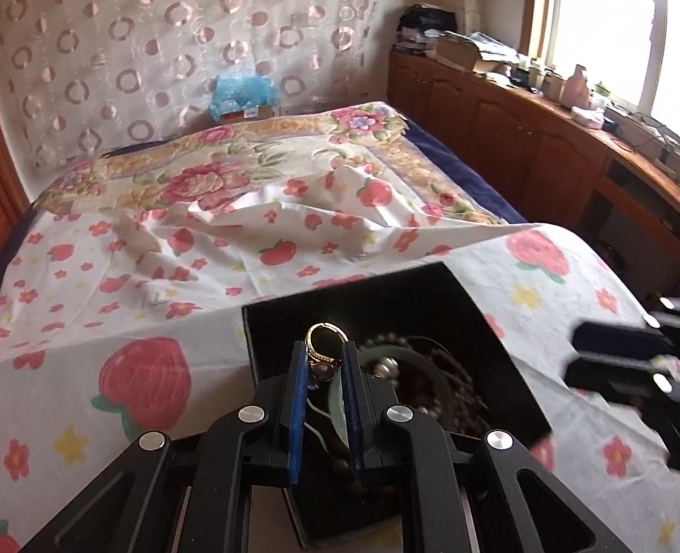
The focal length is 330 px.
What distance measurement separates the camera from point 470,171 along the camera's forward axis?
0.990 metres

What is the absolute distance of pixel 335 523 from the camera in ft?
0.451

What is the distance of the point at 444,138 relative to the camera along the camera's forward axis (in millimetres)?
1649

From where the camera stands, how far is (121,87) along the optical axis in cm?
123.9

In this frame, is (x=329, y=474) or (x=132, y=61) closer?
(x=329, y=474)

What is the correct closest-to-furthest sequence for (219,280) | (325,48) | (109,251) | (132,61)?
(219,280), (109,251), (132,61), (325,48)

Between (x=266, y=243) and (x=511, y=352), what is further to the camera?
(x=266, y=243)

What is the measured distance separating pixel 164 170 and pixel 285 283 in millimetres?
697

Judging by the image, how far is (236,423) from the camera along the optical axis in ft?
0.242

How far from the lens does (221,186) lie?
2.842 ft

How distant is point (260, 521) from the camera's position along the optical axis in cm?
13.7

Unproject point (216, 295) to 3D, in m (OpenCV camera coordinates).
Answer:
(-0.209, 0.032, 0.521)

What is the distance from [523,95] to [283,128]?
3.434 feet

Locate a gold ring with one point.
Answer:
(322,342)

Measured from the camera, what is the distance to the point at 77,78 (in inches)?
41.53

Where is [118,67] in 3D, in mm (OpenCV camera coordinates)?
(-1165, -1112, 1153)

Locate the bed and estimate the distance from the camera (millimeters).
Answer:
[125, 387], 182 millimeters

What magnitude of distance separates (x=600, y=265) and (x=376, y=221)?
44.2cm

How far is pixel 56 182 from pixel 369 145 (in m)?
1.173
